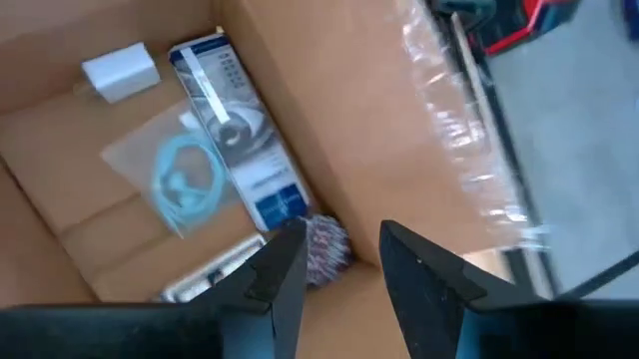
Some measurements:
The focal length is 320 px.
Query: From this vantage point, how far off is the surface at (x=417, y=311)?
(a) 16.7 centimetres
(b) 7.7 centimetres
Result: b
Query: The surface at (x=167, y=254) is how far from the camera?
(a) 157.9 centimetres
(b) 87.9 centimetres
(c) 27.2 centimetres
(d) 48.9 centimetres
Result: c
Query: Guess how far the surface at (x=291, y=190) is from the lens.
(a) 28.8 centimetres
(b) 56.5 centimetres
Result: a
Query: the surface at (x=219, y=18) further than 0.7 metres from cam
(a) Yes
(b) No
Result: b
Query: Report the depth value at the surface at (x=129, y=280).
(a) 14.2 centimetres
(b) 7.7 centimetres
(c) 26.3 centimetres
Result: c
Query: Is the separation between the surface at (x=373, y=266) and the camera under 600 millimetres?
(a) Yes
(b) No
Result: a
